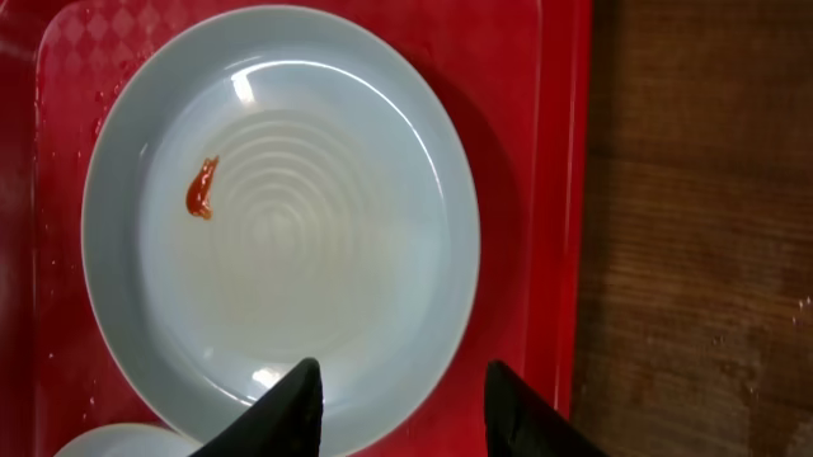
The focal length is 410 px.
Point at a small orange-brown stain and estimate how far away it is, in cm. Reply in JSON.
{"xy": [201, 189], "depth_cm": 19.5}
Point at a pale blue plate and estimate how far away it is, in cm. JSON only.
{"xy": [280, 205], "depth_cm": 18.3}
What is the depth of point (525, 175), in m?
0.154
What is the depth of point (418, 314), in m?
0.161
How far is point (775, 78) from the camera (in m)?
0.133
